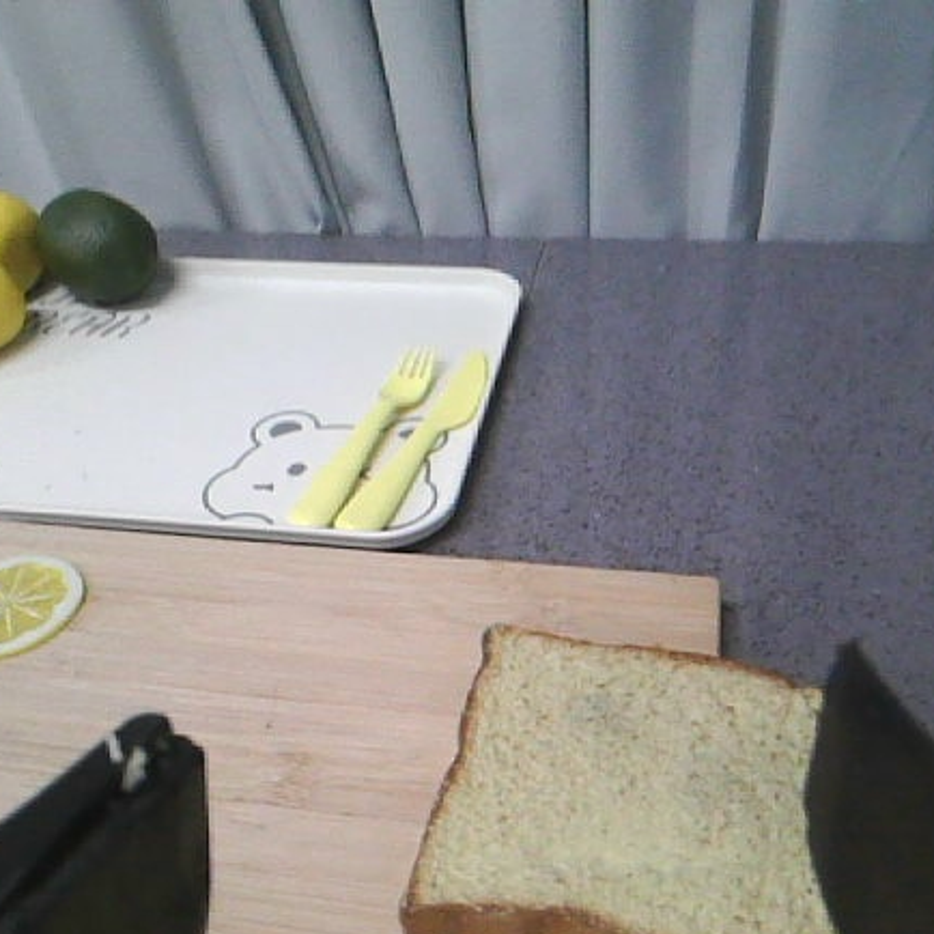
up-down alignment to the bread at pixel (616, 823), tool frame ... 0.140 m down
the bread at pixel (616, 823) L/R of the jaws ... Right
